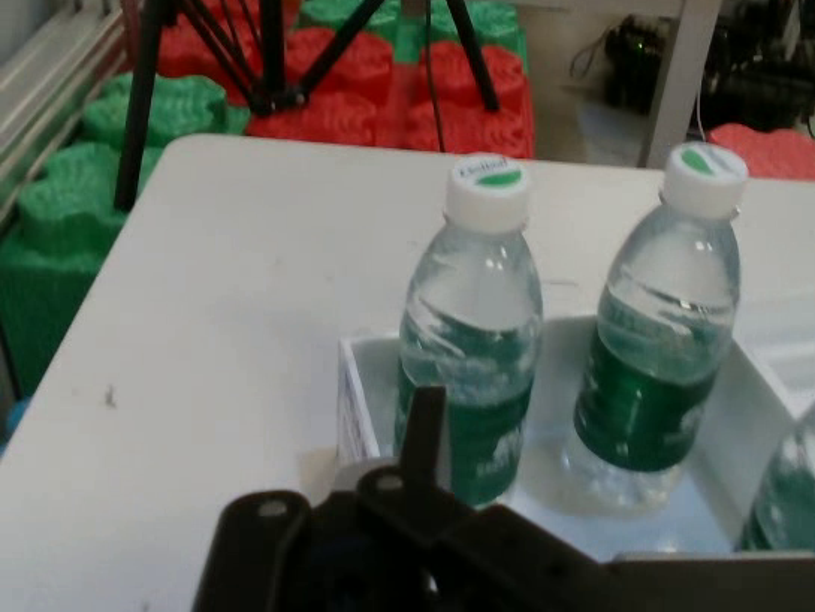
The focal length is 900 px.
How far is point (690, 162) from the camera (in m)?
0.36
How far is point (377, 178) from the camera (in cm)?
69.0
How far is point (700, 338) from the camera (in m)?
0.38
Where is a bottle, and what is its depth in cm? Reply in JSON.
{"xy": [470, 334], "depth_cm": 35.1}
